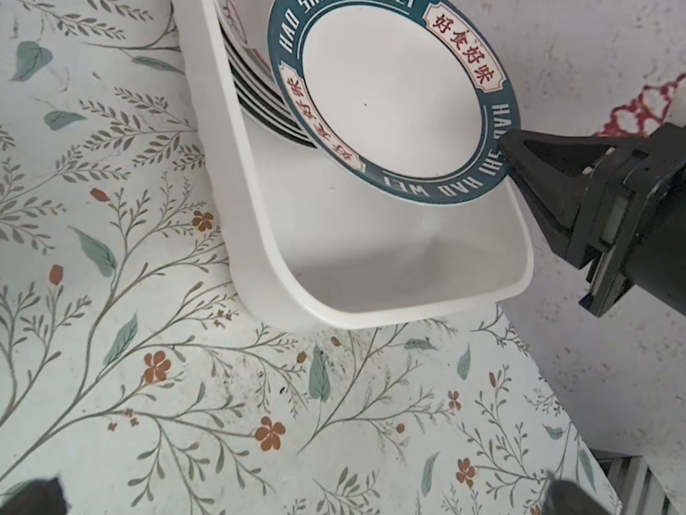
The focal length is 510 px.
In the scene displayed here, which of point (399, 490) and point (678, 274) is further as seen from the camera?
point (399, 490)

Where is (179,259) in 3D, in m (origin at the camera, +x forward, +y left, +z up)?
(0.297, 0.099, 0.000)

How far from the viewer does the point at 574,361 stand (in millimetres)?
535

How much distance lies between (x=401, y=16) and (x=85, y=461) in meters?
0.321

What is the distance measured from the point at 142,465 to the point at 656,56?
0.441 meters

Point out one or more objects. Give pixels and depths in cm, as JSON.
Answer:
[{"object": "teal-rimmed plate", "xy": [390, 86], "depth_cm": 33.8}, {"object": "white plastic bin", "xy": [245, 209], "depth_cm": 26.8}]

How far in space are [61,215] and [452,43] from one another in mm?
283

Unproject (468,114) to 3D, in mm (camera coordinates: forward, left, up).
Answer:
(351, -85, 94)

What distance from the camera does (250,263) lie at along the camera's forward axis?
27.4 cm

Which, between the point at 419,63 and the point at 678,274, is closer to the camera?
the point at 678,274

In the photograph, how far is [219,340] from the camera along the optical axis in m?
0.298

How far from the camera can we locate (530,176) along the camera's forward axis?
1.050 ft

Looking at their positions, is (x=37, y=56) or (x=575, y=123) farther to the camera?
(x=575, y=123)

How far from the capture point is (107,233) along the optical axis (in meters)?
0.274

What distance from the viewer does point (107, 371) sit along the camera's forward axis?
0.254 metres

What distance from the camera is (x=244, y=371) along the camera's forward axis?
30.2 cm

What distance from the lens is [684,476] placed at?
518 mm

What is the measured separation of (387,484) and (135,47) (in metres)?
0.317
